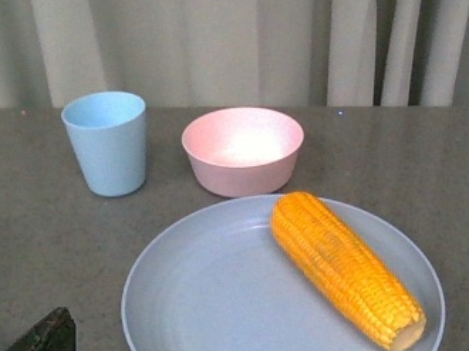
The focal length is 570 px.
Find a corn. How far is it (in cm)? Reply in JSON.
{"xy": [324, 247], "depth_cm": 41.1}
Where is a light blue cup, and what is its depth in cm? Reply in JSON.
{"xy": [112, 144], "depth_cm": 52.0}
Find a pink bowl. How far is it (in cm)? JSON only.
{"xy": [242, 148], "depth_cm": 61.8}
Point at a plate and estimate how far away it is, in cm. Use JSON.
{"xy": [226, 326], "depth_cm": 40.9}
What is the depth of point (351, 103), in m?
0.721
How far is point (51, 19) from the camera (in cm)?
66.3
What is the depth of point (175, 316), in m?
0.416
